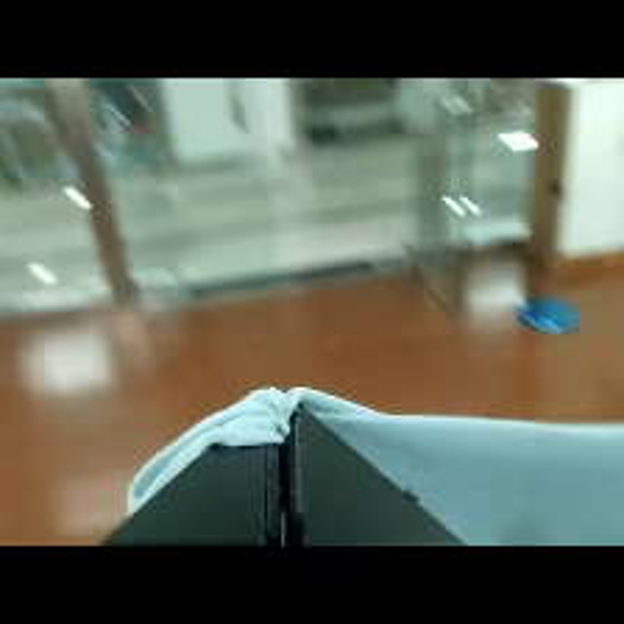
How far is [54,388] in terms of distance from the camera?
1.365m

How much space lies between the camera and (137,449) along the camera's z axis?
117.5 centimetres

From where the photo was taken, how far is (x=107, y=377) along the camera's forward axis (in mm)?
1382

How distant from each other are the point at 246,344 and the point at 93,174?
0.489 meters

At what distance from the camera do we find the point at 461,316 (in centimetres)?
146.3

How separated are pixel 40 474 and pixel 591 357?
3.396 ft

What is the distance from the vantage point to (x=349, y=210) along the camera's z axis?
1562 mm

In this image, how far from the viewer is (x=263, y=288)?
1626 mm

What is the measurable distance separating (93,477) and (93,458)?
50mm

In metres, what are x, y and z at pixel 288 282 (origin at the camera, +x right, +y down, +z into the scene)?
(-0.006, -0.098, 1.628)

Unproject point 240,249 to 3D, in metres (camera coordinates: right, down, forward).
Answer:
(-0.118, -0.173, 1.578)

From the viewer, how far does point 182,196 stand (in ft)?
4.868

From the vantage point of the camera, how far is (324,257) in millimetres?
1610

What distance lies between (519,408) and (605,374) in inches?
7.84

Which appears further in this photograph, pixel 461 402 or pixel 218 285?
pixel 218 285

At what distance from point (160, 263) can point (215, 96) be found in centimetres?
41.2

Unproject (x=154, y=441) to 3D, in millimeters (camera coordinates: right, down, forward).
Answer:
(-242, 211, 1191)

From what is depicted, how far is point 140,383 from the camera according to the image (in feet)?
4.451

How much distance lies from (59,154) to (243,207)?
405mm
